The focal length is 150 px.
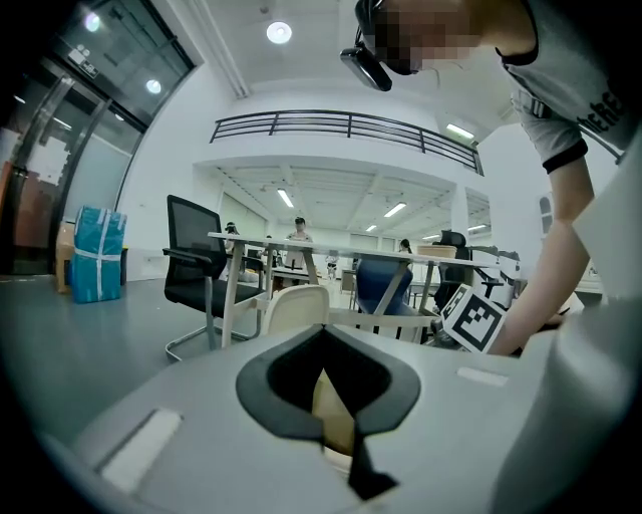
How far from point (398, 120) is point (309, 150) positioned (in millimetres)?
1943

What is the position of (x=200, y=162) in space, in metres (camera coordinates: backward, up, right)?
(-2.229, 1.807, -2.417)

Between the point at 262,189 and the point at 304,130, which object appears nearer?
the point at 304,130

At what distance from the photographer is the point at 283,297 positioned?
10.24 inches

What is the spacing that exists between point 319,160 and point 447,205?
3.436 metres

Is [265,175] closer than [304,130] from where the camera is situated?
No

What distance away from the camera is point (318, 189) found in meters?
3.702

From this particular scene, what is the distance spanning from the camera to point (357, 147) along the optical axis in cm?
211.4

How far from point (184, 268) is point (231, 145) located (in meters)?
2.696

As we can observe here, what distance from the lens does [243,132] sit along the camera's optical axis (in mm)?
2386

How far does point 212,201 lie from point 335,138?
3.047m

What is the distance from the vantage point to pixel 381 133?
2301 mm

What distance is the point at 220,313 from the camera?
55.4 centimetres

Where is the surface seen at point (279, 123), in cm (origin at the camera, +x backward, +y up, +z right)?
(-233.9, 250.5, -83.9)

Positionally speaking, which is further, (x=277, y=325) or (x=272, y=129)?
(x=272, y=129)

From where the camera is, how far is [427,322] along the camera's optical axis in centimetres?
65.7

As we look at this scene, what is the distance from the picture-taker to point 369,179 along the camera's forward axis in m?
2.965

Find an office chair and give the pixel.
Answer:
(196, 266)
